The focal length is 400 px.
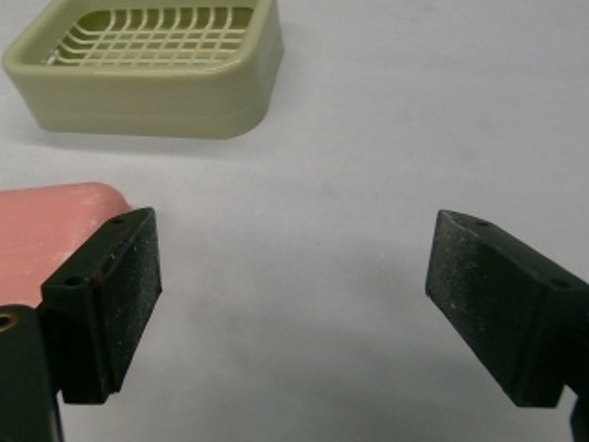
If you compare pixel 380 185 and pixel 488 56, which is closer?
pixel 380 185

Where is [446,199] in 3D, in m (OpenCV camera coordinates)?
(0.056, -0.008, 0.154)

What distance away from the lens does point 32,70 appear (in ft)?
0.540

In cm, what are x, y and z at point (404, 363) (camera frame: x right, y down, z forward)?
(3.2, 4.2, 12.1)

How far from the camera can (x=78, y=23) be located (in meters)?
0.210

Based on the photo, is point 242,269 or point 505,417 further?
point 242,269

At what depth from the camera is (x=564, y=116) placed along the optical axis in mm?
175

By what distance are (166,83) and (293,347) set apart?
0.373 ft

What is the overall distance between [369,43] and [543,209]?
12.1cm

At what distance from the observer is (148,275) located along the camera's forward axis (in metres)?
0.092

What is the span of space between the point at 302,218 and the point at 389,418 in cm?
7.2

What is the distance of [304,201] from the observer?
0.157 metres

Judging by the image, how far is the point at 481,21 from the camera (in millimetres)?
219

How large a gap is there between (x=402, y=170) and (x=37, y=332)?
5.44 inches

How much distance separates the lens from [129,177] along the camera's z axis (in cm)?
16.9

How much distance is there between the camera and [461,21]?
0.722 feet

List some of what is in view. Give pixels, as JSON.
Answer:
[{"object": "pale green soap dish", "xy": [151, 63]}]

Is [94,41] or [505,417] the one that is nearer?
[505,417]
